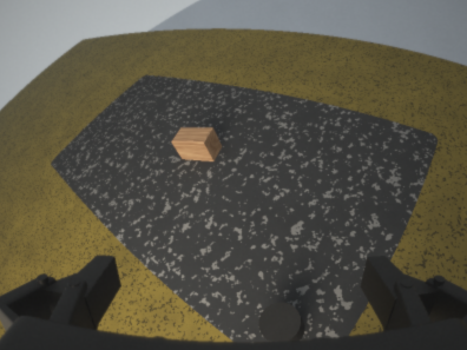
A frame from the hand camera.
Operator: Based on this wrist cam shot, is the point at (268, 156) left of where the TCP is now? Write 1 for yes and 0 for no.
Robot: 0
Operator: vertical distance from gripper axis to the block (tool frame)?
Robot: 1.9 cm up.
Operator: For alignment with the point at (451, 134), how should the TCP move sideways and vertically in the tool frame?
Robot: 22.2 cm right, 4.7 cm up.
Operator: How far left/right must the TCP travel to sit in line with the block?
Robot: 4.8 cm left.
Operator: The gripper should point straight at the point at (239, 72). How far must it move in each in-plane direction?
Robot: 0.3 cm left, 11.3 cm up.
Operator: What is the distance between the camera and the block?
Robot: 31.8 cm.
